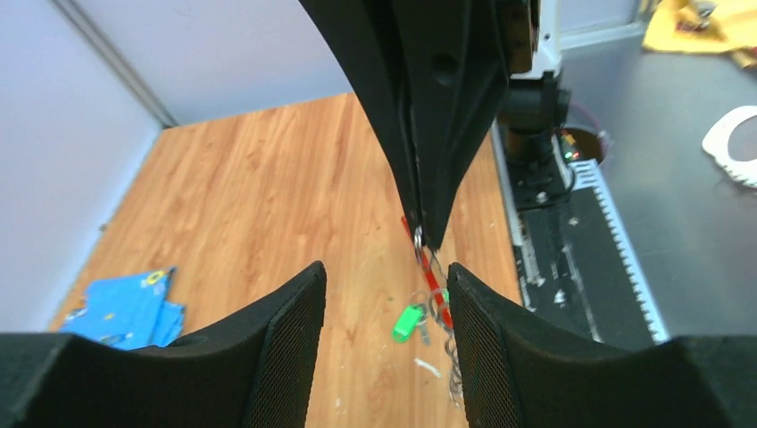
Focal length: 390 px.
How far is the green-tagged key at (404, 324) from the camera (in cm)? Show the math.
Physical size ≈ 4.8 cm
Opposite edges: (395, 340), (417, 306)
Apparent size = √((417 - 395)² + (340 - 306)²) = 40 px
Depth = focal length · physical size / apparent size = 390 · 4.8 / 40 = 46.8 cm
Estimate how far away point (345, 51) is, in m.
0.117
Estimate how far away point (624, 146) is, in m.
0.536
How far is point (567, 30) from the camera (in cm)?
71.8
